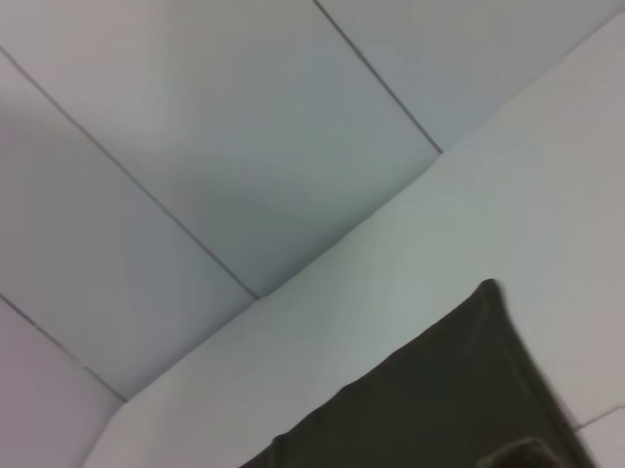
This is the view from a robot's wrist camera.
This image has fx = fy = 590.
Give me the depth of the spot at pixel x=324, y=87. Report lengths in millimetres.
828 millimeters
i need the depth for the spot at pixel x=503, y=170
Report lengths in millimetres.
674 millimeters
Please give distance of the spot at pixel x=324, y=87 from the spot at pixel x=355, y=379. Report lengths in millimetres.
441 millimeters
